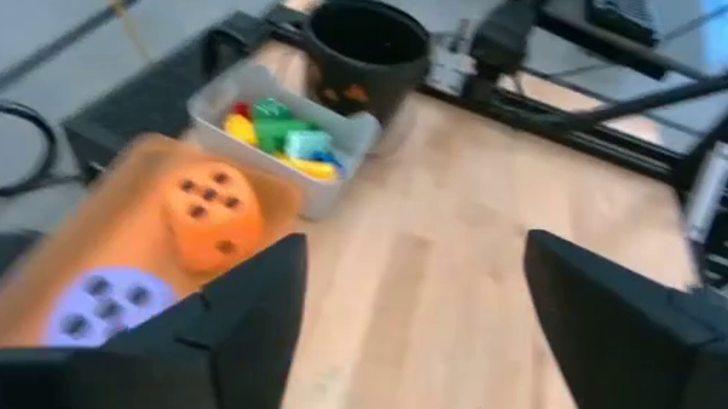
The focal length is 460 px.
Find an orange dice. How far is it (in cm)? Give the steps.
Position in the image: (211, 197)
Edges: (171, 228), (258, 203)
Apparent span = √((258 - 171)² + (228 - 203)²) = 91 px
Real span ≈ 8.2 cm
Depth = focal length · real span / apparent span = 460 · 8.2 / 91 = 41.5 cm
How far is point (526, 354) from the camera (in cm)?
49.8
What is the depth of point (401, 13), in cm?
67.1
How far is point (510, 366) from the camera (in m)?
0.484
